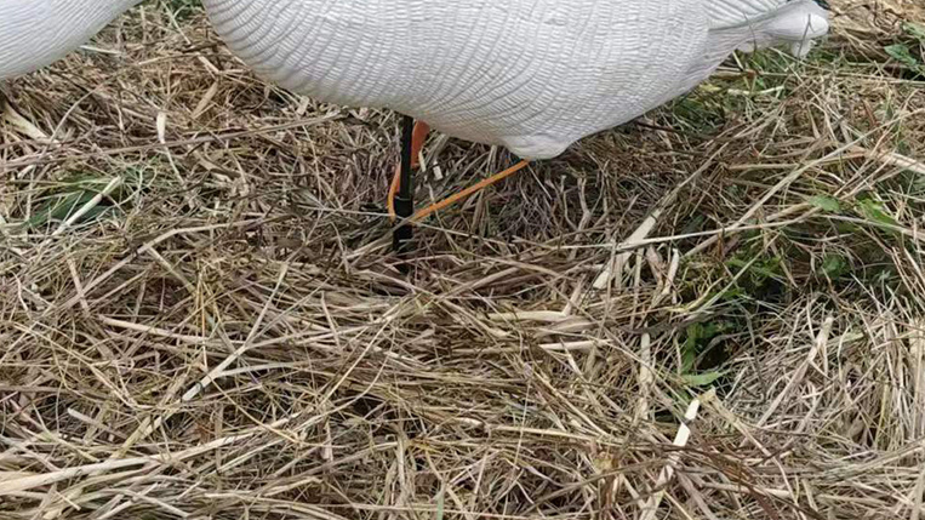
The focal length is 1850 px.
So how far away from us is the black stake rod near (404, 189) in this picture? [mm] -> 1620
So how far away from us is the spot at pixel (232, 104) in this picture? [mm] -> 1899
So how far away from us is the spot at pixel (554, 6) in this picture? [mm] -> 1446
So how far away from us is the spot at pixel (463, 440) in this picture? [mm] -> 1441
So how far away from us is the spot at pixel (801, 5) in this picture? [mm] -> 1606
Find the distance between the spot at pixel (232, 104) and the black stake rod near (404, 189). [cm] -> 33.6
